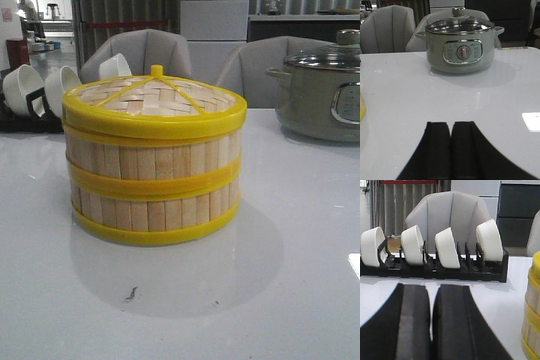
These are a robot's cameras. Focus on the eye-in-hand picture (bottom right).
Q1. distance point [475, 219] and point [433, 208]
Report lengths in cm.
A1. approx. 25.5 cm

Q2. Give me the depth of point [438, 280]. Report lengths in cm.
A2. approx. 72.0 cm

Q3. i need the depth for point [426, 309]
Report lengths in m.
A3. approx. 0.106 m

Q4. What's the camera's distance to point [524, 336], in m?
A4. approx. 0.466 m

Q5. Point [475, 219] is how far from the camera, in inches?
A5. approx. 57.9 in

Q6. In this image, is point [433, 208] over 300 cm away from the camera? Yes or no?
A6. no

